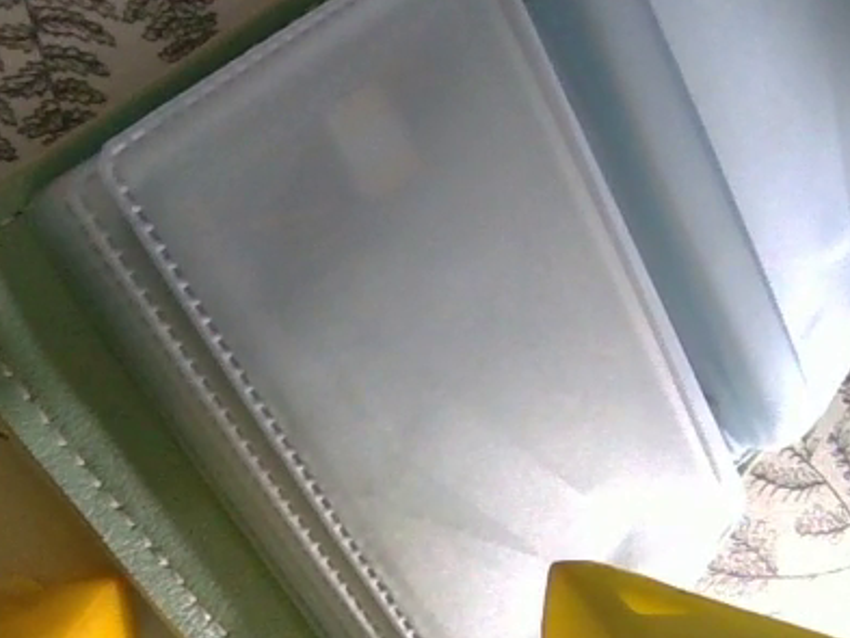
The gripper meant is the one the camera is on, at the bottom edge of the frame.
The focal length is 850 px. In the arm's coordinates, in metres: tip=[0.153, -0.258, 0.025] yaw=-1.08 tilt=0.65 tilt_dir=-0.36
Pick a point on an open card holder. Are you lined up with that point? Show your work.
Open card holder: at (422, 323)
Spot straight below the gripper: (331, 606)
Error right in the image ≈ 0.012 m
Error up in the image ≈ 0.031 m
Image right, in the arm's axes = (cos(yaw), sin(yaw)) = (cos(-1.08), sin(-1.08)) = (0.471, -0.882)
Image up, in the arm's axes = (-sin(yaw), cos(yaw)) = (0.882, 0.471)
Move = error right × image right + error up × image up = 0.012 × (0.471, -0.882) + 0.031 × (0.882, 0.471) = (0.033, 0.004) m
New position = tip + move = (0.153, -0.258) + (0.033, 0.004) = (0.186, -0.254) m
Distance to move = √(0.033² + 0.004²) = 0.033 m
Lined up (within 0.02 m)? 0.033 ≥ 0.02, so no
